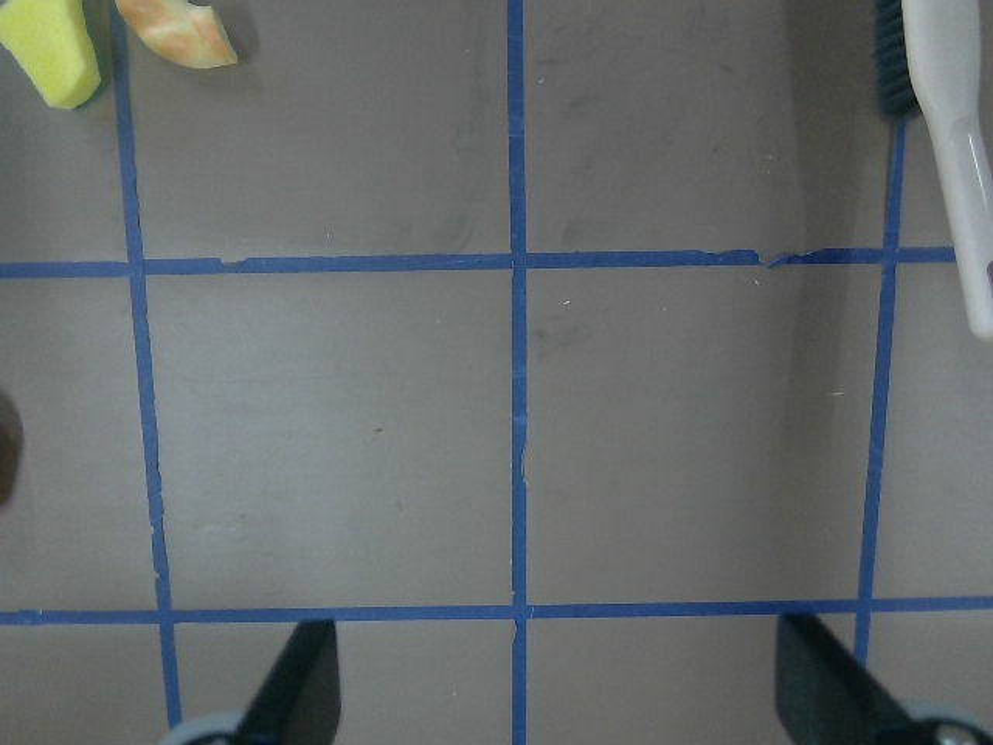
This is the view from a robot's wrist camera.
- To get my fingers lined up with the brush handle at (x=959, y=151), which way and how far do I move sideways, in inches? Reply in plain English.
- The side-to-side move that centers the gripper on the brush handle at (x=959, y=151) is 9.4 in to the right.
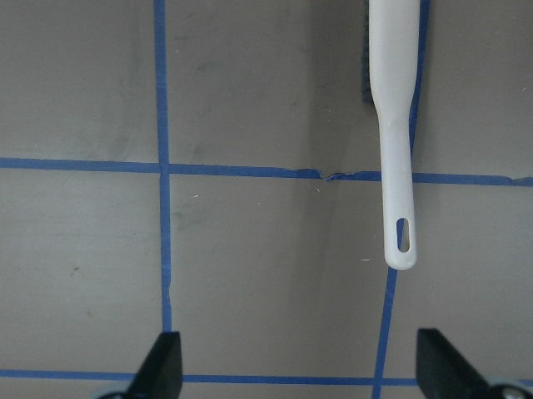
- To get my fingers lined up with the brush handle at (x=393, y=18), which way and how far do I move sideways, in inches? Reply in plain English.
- The side-to-side move that centers the gripper on the brush handle at (x=393, y=18) is 3.3 in to the right.
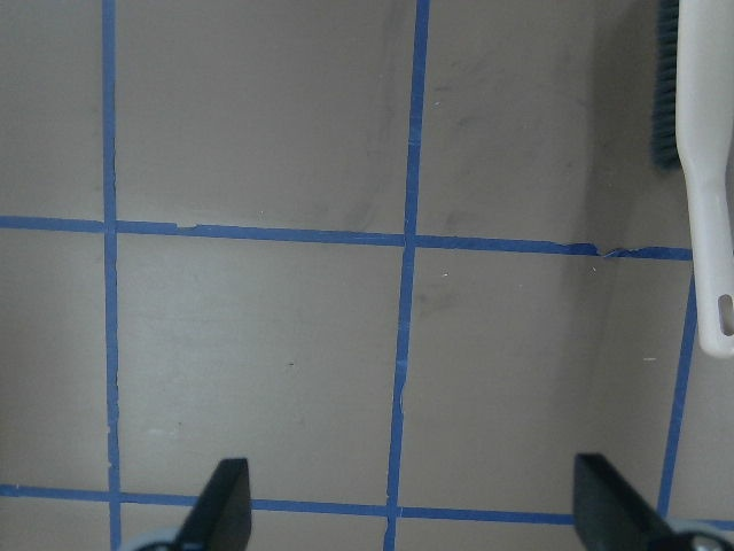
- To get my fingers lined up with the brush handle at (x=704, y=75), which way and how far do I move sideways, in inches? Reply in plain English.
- The side-to-side move that centers the gripper on the brush handle at (x=704, y=75) is 8.5 in to the right.
